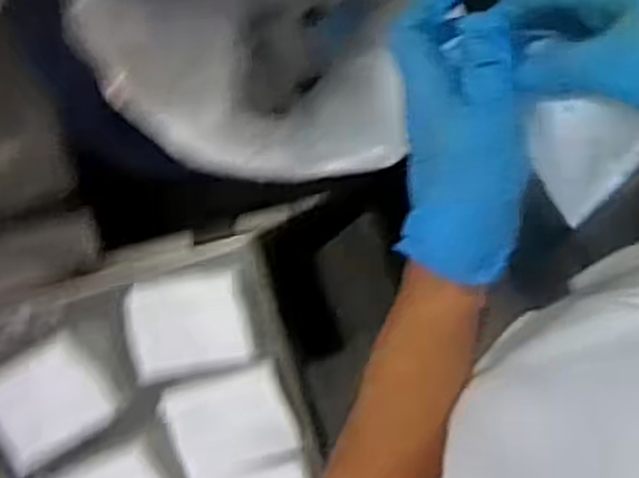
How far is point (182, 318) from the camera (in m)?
0.62
